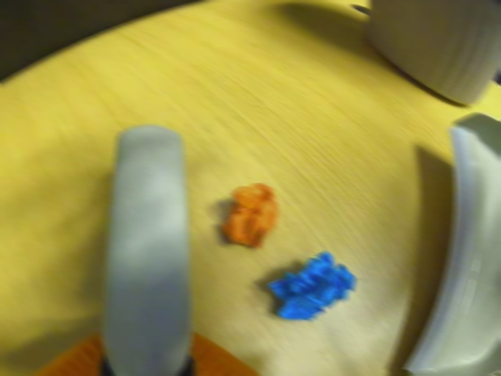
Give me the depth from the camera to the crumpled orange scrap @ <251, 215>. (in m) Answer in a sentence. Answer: The crumpled orange scrap @ <251, 215> lies at roughly 0.172 m from the camera.
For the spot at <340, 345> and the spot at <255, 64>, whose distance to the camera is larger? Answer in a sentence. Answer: Of the spot at <340, 345> and the spot at <255, 64>, the camera is farther from the spot at <255, 64>.
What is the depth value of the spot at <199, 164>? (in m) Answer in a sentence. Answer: The spot at <199, 164> has a depth from the camera of 0.193 m.
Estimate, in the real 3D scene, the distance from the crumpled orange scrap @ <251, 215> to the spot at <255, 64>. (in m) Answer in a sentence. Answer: In the real scene, the crumpled orange scrap @ <251, 215> and the spot at <255, 64> are separated by 0.180 m, point to point.
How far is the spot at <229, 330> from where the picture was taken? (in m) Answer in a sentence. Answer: From where the picture was taken, the spot at <229, 330> is about 0.145 m away.
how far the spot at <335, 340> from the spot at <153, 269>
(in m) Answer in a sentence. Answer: The spot at <335, 340> and the spot at <153, 269> sit about 0.125 m from each other.
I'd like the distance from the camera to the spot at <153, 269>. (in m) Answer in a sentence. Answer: The camera sees the spot at <153, 269> at a depth of 0.105 m.
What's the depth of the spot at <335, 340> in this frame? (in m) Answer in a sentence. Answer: As far as I can tell, the spot at <335, 340> is 0.150 m from the camera.
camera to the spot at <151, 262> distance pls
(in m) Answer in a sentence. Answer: The camera's distance to the spot at <151, 262> comes out to 0.106 m.
